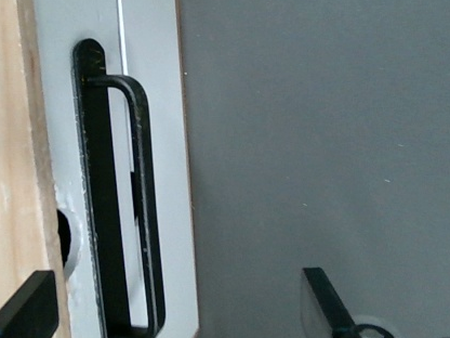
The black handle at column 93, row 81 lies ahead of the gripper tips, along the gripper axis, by 7.8 cm.
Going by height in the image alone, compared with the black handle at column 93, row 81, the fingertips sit lower.
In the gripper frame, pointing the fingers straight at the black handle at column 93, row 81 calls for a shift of 5.3 cm to the left and 8.7 cm up.
